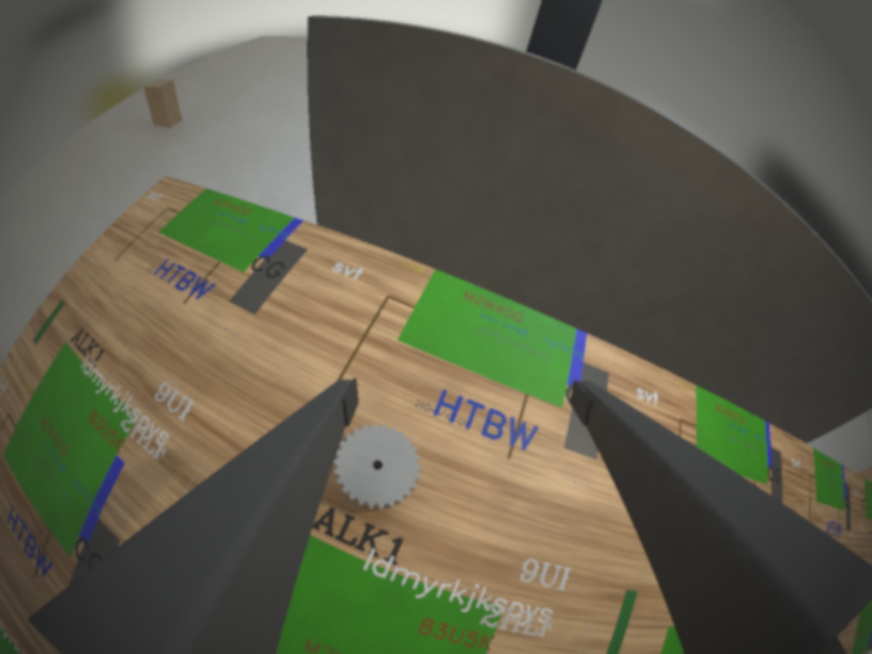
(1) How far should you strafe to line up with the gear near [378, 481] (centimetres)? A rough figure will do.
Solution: left by 4 centimetres
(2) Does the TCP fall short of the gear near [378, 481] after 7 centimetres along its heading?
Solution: no
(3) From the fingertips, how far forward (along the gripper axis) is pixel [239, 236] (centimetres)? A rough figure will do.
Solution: 20 centimetres
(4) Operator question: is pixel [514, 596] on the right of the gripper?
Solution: yes
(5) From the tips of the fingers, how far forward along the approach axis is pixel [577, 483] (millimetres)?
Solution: 74 millimetres
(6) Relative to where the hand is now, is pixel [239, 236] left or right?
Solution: left
